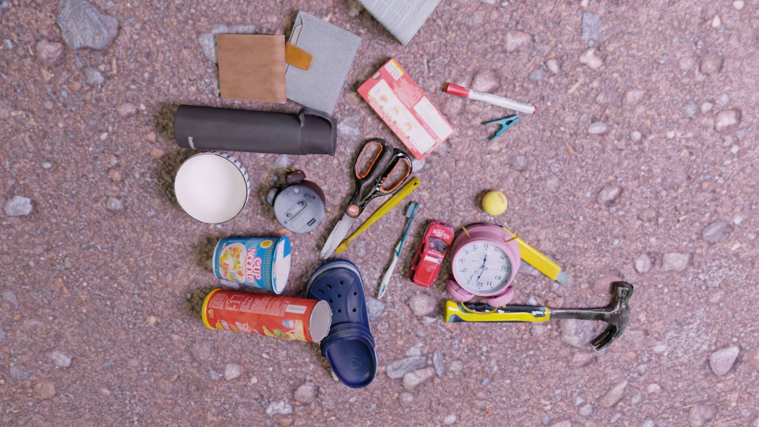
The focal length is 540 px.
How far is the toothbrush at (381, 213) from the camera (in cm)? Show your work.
Edge pixels: (336, 252), (418, 179)
True size across the line of sight ≈ 18.7 cm
Size in pixels = √((418 − 336)² + (252 − 179)²) = 110 px
Depth = focal length × true size / size in pixels = 540 × 18.7 / 110 = 91.8 cm
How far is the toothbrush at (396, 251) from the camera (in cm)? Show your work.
Edge pixels: (414, 202), (379, 299)
True size across the line of sight ≈ 17.8 cm
Size in pixels = √((414 − 379)² + (299 − 202)²) = 103 px
Depth = focal length × true size / size in pixels = 540 × 17.8 / 103 = 93.3 cm
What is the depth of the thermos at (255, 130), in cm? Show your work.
Edge pixels: (174, 129), (336, 132)
True size across the line of sight ≈ 25.2 cm
Size in pixels = √((336 − 174)² + (132 − 129)²) = 162 px
Depth = focal length × true size / size in pixels = 540 × 25.2 / 162 = 84.0 cm
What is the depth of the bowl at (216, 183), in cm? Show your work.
Edge pixels: (174, 188), (250, 188)
True size across the line of sight ≈ 12.4 cm
Size in pixels = 250 − 174 = 76 px
Depth = focal length × true size / size in pixels = 540 × 12.4 / 76 = 88.1 cm
